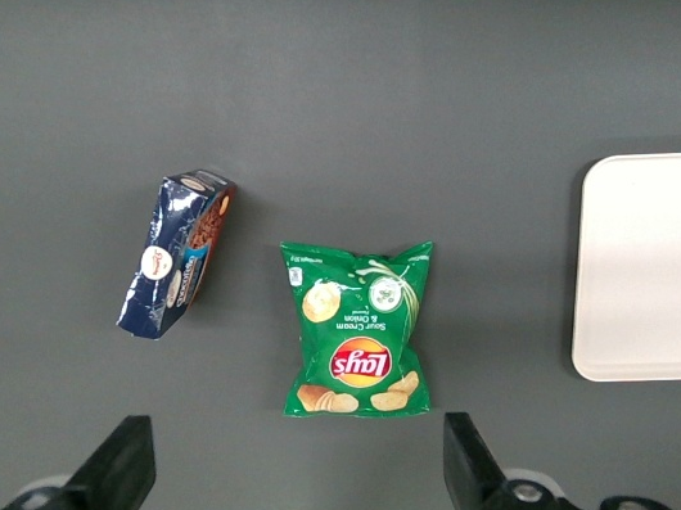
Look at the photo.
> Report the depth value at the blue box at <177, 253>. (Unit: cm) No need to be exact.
45 cm
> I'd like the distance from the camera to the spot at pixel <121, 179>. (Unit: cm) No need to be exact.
54 cm
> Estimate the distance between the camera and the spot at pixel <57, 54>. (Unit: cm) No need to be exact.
51 cm
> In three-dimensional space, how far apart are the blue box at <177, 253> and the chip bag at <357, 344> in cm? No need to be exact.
20 cm
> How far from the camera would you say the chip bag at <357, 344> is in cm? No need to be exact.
52 cm
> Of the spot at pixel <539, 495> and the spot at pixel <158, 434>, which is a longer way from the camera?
the spot at pixel <158, 434>
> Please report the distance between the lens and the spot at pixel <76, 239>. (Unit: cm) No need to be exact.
55 cm
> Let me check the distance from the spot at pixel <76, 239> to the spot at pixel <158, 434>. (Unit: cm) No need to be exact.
26 cm
